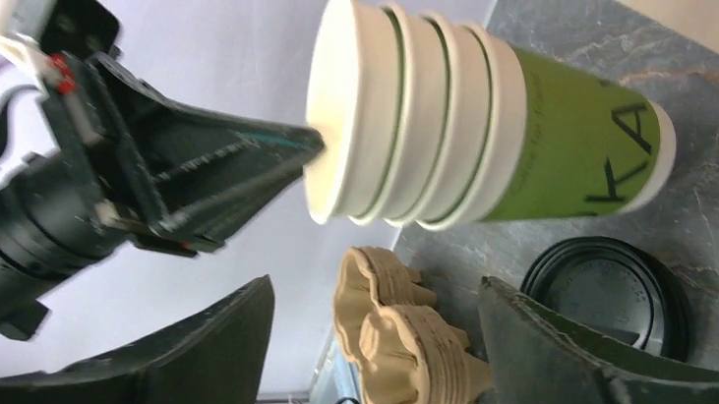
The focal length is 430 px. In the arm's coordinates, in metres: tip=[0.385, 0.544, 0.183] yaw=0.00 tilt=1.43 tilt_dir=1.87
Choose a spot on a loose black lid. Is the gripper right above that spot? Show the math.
Loose black lid: at (604, 300)
Spot straight below the gripper: (644, 314)
Offset right in the image ≈ -0.022 m
Offset up in the image ≈ 0.012 m
Image right, in the arm's axes = (cos(yaw), sin(yaw)) = (cos(0.00), sin(0.00)) = (1.000, 0.000)
Image up, in the arm's axes = (-sin(yaw), cos(yaw)) = (0.000, 1.000)
Move = offset right · image right + offset up · image up = -0.022 · (1.000, 0.000) + 0.012 · (0.000, 1.000) = (-0.022, 0.012) m
Goal = tip + move = (0.385, 0.544) + (-0.022, 0.012) = (0.363, 0.556) m
Length of the move = √((-0.022)² + 0.012²) = 0.025 m
Lined up (within 0.02 m)? 0.025 ≥ 0.02, so no
